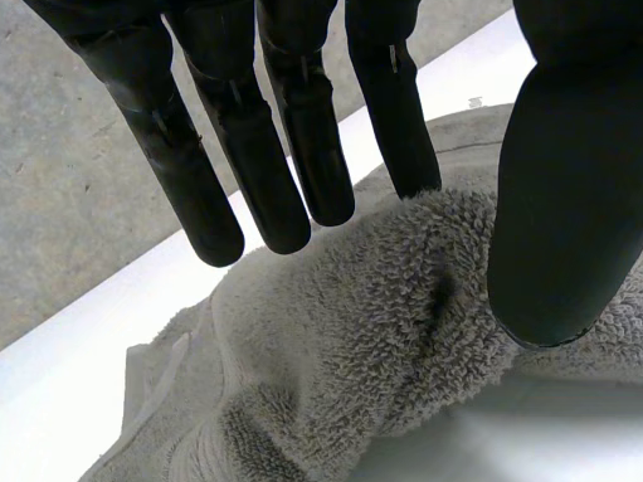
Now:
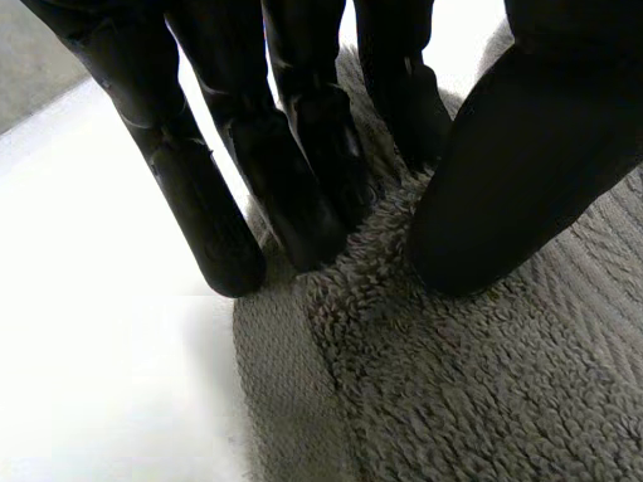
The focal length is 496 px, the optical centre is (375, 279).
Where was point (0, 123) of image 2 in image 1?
[92, 279]
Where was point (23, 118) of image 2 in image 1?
[112, 273]
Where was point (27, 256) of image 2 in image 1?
[102, 438]
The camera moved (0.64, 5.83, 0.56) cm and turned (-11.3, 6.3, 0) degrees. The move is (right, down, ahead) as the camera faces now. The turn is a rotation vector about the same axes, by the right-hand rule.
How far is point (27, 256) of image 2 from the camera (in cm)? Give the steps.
In image 1: (102, 438)
Lens distortion: small
Without the rotation = (102, 438) rotated by (11.3, -6.3, 0) degrees = (40, 342)
Shift in y = 342 - 256 = 86 px
Pixels from centre = 342 - 279 = 63 px
Depth = (focal length * move down - pixels from centre * move ahead) / shift = (496 * 5.83 - 63 * 0.56) / 86 = (2891.68 - 35.28) / 86 = 2856.4 / 86 = 33.2 cm
